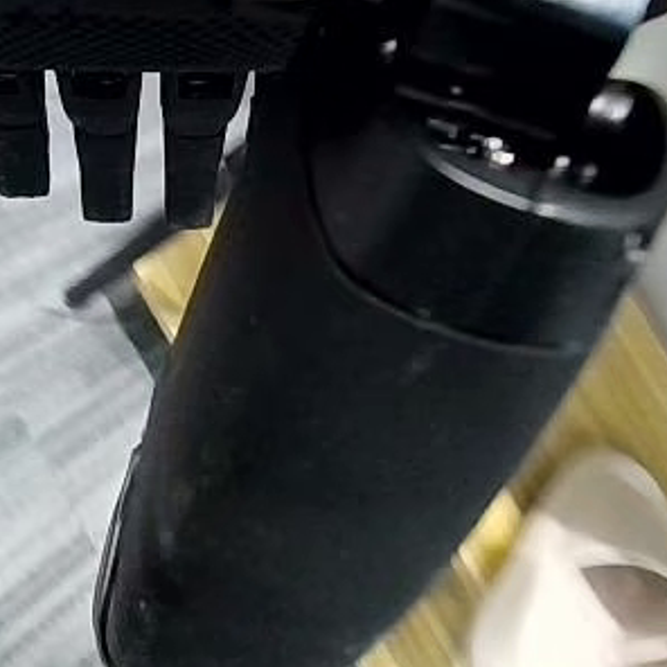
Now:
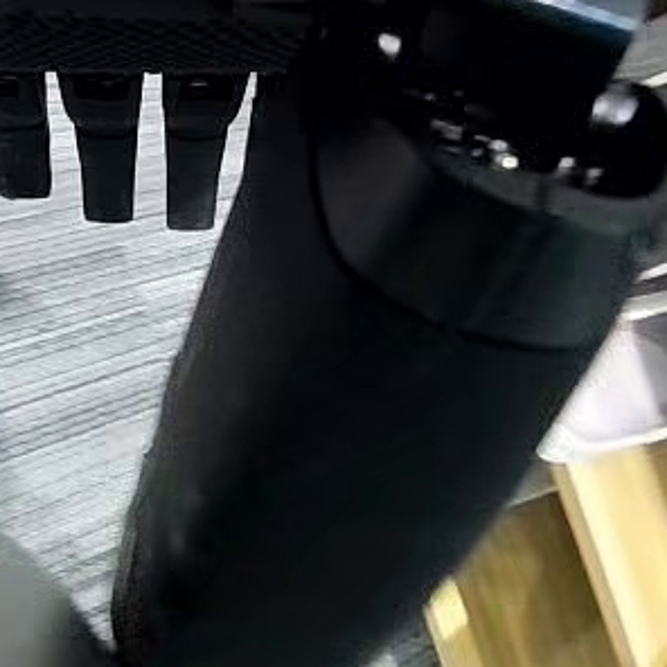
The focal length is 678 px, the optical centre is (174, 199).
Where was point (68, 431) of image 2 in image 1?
out of view
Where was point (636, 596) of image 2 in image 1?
hidden
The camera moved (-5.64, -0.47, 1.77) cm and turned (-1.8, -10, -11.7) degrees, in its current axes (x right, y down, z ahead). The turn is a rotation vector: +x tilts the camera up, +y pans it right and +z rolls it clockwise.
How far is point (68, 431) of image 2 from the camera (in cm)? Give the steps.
In image 1: out of view, so can't triangulate
Depth: about 56.5 cm
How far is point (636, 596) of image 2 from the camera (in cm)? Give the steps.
In image 1: hidden, so can't triangulate
Depth: about 39.8 cm
